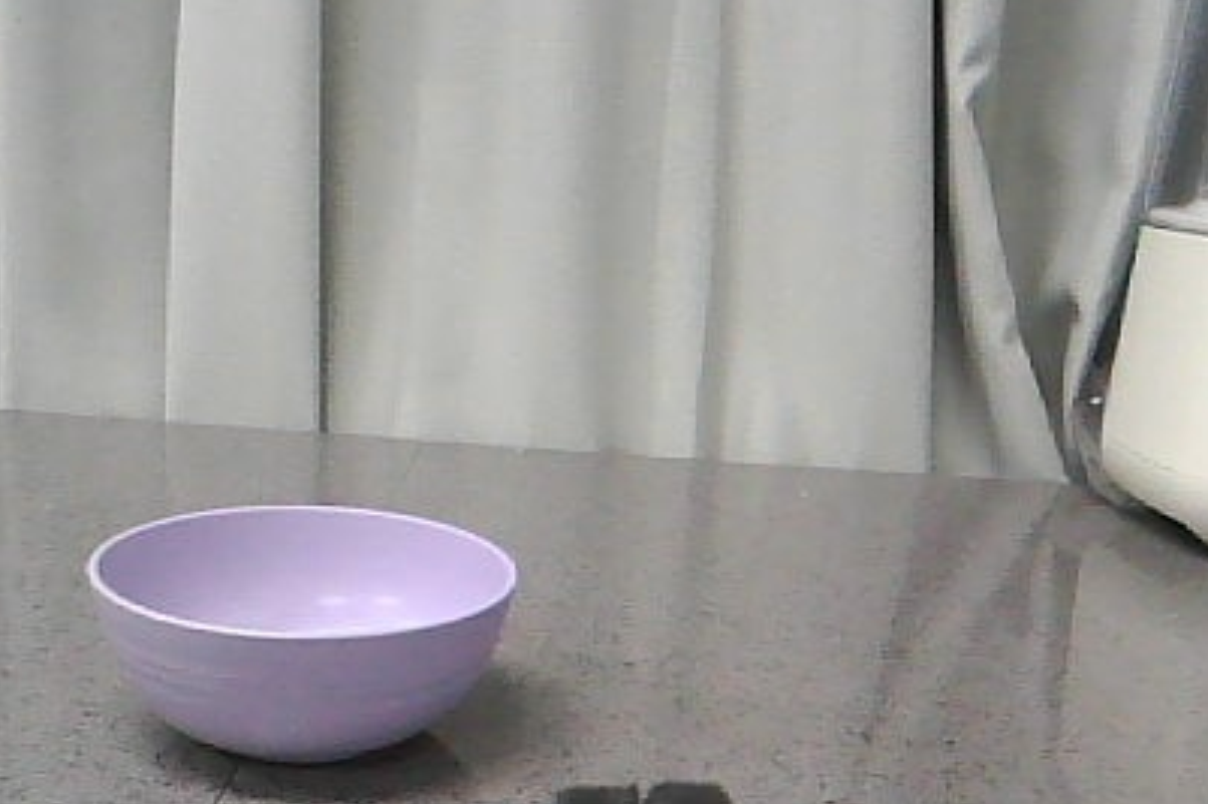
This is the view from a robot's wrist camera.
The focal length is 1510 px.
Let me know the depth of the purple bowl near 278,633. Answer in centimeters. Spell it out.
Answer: Forty-three centimetres.
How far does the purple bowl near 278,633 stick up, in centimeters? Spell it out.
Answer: Six centimetres.
